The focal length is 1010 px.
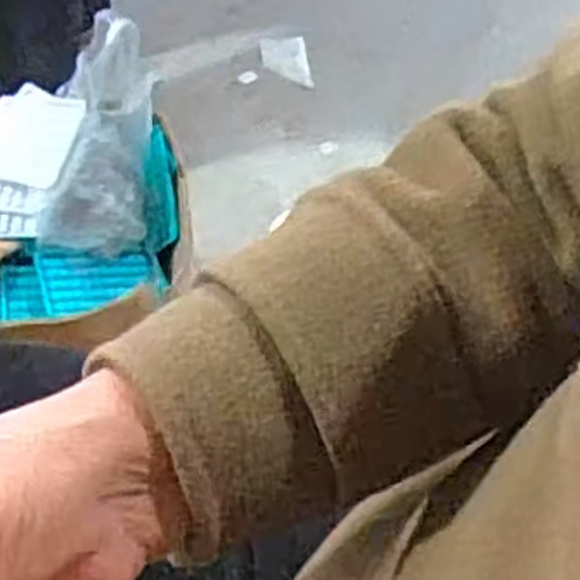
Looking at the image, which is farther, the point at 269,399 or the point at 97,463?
the point at 269,399

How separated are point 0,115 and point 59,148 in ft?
0.429

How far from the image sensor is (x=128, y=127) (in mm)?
979

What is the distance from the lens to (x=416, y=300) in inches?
12.11

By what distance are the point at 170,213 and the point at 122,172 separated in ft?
0.215

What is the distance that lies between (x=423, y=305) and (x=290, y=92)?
4.208ft

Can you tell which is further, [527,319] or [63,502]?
[527,319]

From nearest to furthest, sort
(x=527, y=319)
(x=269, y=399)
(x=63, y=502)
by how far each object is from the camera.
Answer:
(x=63, y=502), (x=269, y=399), (x=527, y=319)

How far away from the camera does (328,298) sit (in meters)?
0.297

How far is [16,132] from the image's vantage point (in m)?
0.994

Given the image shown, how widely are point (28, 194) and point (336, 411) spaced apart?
0.720m

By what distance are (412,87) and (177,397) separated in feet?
4.640

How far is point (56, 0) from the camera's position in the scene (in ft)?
4.429

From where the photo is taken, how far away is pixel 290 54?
1.589 meters

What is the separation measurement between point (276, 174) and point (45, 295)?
55.5 cm

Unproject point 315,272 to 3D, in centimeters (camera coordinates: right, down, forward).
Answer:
(0.7, -0.5, 29.8)

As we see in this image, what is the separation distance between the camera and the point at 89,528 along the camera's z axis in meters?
0.261

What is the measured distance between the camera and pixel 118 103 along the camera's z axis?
954 mm

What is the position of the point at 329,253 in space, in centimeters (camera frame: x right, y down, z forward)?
(1.1, -1.1, 30.2)

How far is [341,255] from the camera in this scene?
303 millimetres

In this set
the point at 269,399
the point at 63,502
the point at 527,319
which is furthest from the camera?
the point at 527,319

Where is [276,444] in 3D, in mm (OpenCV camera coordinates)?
(-4, 43, 288)

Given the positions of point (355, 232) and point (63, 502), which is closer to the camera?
point (63, 502)
